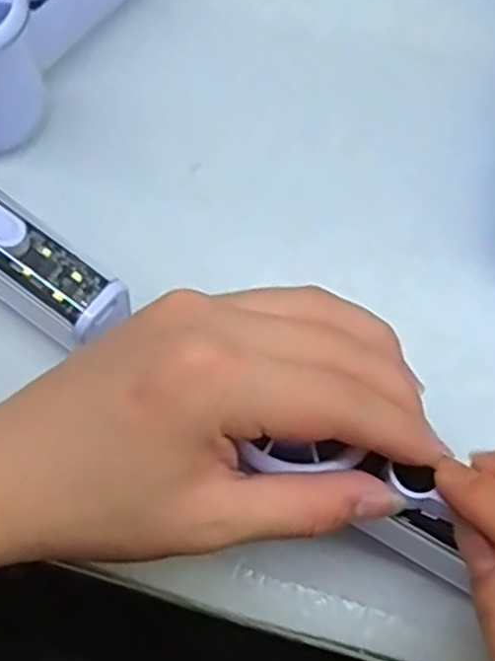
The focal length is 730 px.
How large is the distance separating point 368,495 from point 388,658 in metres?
0.083

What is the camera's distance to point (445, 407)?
12.49 inches

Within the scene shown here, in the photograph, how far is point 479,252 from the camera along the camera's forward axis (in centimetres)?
35.5

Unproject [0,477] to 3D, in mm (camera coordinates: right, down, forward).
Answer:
(-75, 45, 212)

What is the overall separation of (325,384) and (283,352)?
0.051 feet

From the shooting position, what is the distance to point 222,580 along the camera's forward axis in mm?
274

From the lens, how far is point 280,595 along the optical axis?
0.888ft

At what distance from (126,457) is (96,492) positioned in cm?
1.4

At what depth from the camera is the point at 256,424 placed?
8.04 inches

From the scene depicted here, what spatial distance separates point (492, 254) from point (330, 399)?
0.177 m

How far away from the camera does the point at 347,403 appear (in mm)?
213

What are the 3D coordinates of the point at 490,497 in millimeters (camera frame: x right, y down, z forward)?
(74, 52, 219)

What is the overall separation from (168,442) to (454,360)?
17.4 centimetres

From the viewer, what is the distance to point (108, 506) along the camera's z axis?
0.200 m

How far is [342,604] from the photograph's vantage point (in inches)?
10.56

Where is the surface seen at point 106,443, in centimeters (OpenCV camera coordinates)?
(-4.0, 3.3, 20.1)

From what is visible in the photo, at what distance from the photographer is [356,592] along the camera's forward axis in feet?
0.902

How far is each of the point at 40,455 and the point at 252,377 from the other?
68 mm
